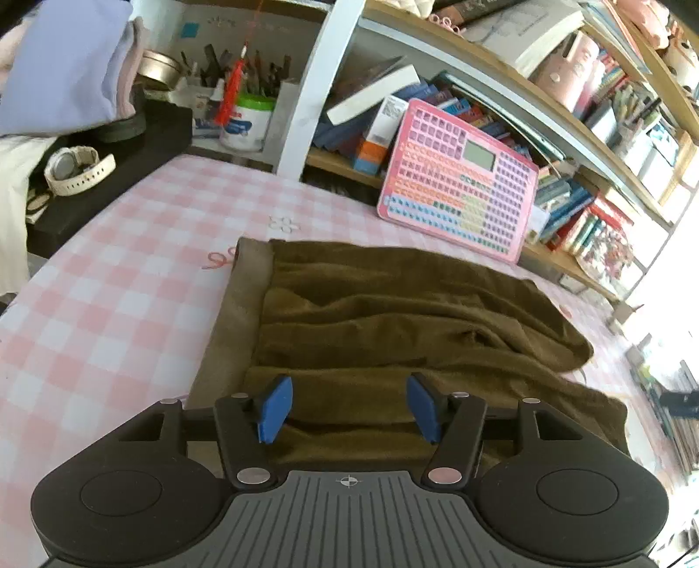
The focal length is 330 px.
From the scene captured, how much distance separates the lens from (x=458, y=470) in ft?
0.199

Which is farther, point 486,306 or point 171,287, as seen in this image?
point 486,306

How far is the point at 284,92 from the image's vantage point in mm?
470

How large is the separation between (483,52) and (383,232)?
0.348m

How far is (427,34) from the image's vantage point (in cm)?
38.9

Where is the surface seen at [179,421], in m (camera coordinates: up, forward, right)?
(-0.034, 0.079, -0.048)

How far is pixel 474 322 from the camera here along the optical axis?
29.2 cm

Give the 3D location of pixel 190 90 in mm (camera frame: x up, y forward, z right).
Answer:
(415, 486, -314)

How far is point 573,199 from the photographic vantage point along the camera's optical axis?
61.0cm

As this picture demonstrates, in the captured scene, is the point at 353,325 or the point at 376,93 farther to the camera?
the point at 376,93

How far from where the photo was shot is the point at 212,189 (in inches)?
15.48

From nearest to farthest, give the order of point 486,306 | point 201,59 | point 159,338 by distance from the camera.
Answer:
point 159,338 → point 486,306 → point 201,59

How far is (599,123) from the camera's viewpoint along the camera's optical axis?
415 millimetres

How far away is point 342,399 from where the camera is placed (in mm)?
199

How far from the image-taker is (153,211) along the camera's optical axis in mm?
314

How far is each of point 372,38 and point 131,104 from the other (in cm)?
55.2

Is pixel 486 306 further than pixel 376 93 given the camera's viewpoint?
No

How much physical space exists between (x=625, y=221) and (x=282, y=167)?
0.878 m

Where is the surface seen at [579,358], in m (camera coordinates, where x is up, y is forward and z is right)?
(-0.080, 0.371, 0.320)

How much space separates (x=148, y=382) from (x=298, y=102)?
1.410ft

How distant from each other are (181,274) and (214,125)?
16.34 inches

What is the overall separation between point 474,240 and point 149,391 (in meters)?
0.544

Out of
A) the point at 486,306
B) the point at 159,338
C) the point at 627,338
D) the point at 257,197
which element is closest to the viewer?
the point at 159,338
